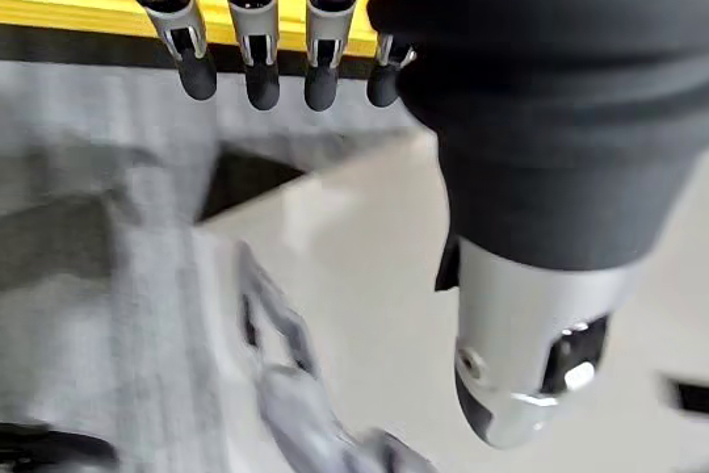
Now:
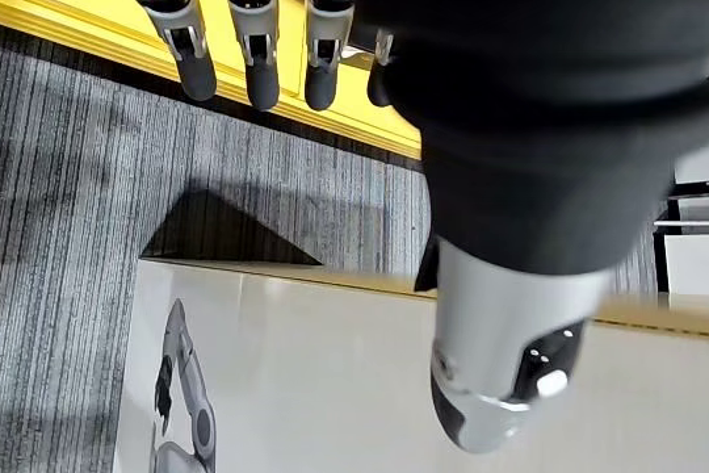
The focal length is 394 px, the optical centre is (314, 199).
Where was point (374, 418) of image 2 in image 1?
hidden
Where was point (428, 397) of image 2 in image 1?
hidden
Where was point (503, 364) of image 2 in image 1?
on the gripper
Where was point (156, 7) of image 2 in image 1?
on the gripper
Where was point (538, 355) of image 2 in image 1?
on the gripper
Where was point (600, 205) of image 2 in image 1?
on the gripper
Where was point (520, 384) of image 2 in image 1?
on the gripper
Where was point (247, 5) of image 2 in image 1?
on the gripper
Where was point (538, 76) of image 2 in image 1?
on the gripper
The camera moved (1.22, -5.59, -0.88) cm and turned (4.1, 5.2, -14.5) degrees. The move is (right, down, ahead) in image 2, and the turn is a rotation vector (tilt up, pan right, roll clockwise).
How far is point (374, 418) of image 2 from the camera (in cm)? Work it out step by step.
In image 1: hidden, so can't triangulate
Depth ≈ 20.8 cm
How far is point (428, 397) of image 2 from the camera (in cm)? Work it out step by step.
In image 1: hidden, so can't triangulate
Depth ≈ 18.6 cm
